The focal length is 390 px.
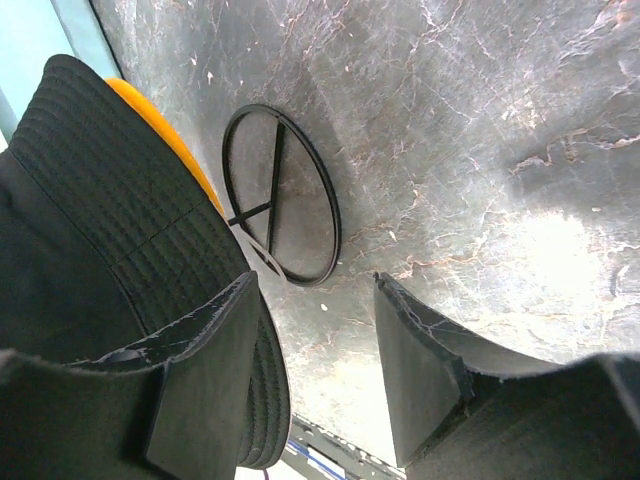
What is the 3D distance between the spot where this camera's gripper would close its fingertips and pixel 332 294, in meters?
0.147

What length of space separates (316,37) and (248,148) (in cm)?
11.6

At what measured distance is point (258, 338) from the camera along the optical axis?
18.5 centimetres

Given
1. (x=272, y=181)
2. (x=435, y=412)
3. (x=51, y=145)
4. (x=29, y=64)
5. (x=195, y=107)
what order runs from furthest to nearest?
(x=29, y=64) > (x=195, y=107) > (x=272, y=181) > (x=51, y=145) > (x=435, y=412)

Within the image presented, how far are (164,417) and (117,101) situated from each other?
155 mm

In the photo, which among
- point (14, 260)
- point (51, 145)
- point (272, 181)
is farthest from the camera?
point (272, 181)

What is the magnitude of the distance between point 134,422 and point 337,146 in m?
0.194

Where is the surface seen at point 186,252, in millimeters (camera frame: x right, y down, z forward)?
(-59, 5, 172)

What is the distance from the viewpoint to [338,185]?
240mm

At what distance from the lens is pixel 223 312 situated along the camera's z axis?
102 millimetres

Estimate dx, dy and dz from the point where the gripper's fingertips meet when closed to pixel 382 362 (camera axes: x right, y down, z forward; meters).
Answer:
(0.023, 0.024, -0.020)

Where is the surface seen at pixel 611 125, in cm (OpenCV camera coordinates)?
(9.5, -3.8, 12.6)

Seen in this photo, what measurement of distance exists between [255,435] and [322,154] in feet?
0.535

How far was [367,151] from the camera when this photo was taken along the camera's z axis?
0.211 metres

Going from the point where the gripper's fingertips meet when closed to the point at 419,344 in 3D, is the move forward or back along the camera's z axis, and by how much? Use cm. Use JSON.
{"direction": "back", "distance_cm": 6.7}

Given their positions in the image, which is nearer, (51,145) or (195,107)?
(51,145)

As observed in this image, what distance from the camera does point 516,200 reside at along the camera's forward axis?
16.0 cm

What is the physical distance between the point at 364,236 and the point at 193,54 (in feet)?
0.683

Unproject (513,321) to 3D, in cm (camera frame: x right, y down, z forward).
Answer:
(9.2, 3.8, 18.3)

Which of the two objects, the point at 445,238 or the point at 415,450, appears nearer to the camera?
the point at 415,450

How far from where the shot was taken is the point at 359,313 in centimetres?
27.6

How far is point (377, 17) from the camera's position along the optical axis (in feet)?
0.574

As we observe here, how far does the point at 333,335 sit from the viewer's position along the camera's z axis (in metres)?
0.317

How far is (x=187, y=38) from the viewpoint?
0.309 metres

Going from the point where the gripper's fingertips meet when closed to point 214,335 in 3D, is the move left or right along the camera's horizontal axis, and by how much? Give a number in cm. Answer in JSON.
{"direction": "left", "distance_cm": 2.2}

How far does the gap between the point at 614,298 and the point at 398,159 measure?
0.108 m
